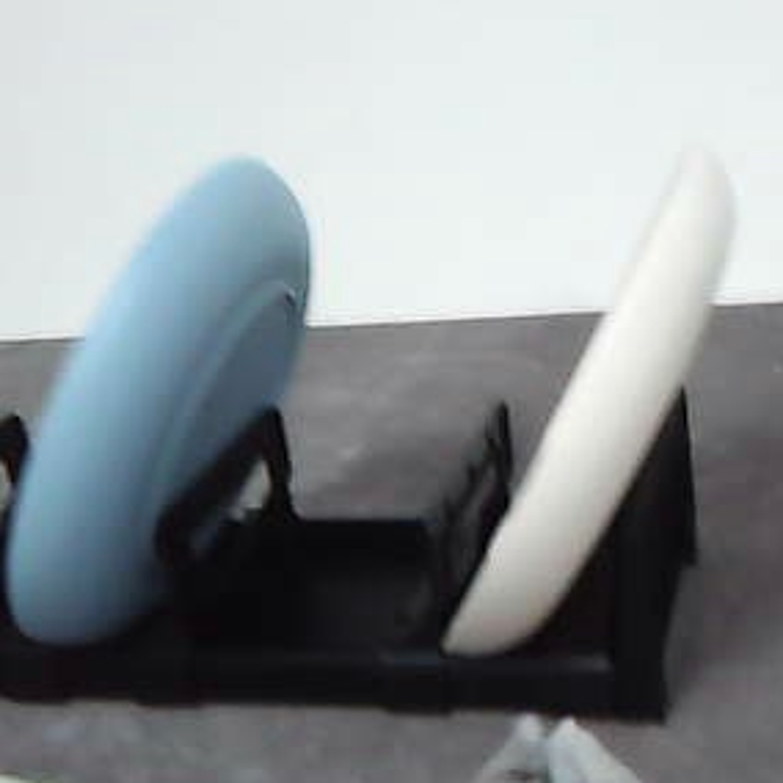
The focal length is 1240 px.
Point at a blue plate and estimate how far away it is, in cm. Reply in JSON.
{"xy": [186, 354], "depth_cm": 39.1}
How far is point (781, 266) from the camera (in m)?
0.765
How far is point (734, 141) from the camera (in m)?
0.736
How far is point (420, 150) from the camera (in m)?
0.770
